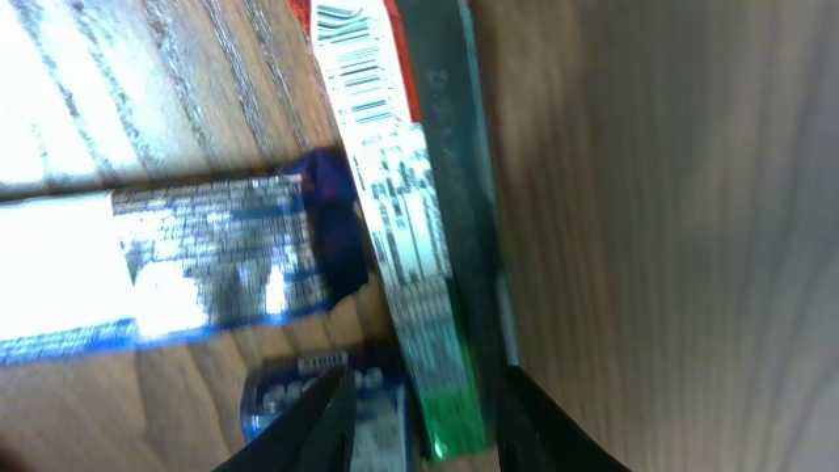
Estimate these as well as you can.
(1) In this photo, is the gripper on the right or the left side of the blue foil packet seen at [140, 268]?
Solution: right
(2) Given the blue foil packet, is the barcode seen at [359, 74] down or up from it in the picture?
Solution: up
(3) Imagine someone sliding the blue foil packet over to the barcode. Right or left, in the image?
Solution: right
